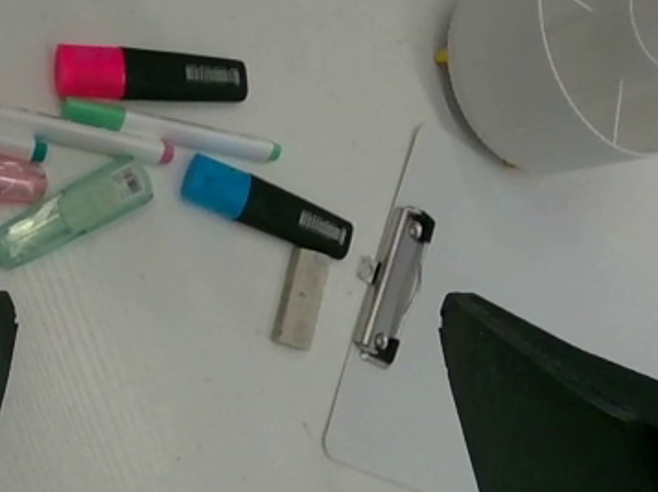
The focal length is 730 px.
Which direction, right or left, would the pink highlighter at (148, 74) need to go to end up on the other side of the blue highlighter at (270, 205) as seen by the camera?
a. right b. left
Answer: a
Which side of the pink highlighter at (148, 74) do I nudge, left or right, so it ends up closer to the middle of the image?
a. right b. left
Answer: b
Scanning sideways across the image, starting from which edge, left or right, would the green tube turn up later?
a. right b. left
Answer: a
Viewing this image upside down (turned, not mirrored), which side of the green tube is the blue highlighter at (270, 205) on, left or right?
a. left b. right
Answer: a
